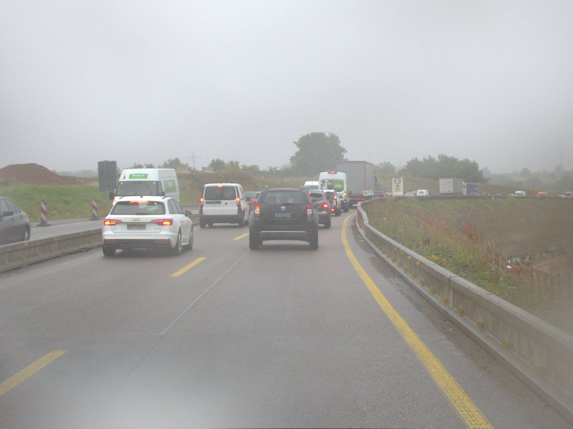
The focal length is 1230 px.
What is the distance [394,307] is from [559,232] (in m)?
8.65

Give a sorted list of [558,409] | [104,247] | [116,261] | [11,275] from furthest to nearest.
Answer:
[104,247]
[116,261]
[11,275]
[558,409]

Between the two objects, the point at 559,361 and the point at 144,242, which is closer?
the point at 559,361

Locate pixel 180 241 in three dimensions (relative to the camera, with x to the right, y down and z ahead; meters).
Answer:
(-2.39, 0.62, 27.77)

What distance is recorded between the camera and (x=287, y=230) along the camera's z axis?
3091cm

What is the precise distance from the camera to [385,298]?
17.6 meters

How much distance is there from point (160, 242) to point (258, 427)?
64.1 feet

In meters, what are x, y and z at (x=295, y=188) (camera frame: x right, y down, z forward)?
(0.24, -0.66, 31.00)

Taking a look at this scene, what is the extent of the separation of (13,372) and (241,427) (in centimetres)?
314

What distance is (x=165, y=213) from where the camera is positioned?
27.7 meters

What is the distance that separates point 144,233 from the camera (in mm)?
27555

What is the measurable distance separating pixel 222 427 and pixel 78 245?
22.1m

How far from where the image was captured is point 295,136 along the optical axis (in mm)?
31030

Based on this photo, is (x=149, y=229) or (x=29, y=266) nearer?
(x=29, y=266)

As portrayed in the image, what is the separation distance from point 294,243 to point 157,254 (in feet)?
15.1

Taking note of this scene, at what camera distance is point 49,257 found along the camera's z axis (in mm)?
27015

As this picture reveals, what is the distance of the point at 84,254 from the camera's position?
90.4 feet

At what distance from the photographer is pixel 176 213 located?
2800 centimetres

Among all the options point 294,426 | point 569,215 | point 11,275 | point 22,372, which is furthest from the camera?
point 11,275

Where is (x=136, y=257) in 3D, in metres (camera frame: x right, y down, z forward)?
(-3.37, 0.97, 27.66)

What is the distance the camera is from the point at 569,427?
7.58 metres

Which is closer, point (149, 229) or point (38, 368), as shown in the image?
point (38, 368)

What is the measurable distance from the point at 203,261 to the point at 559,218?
1925 cm
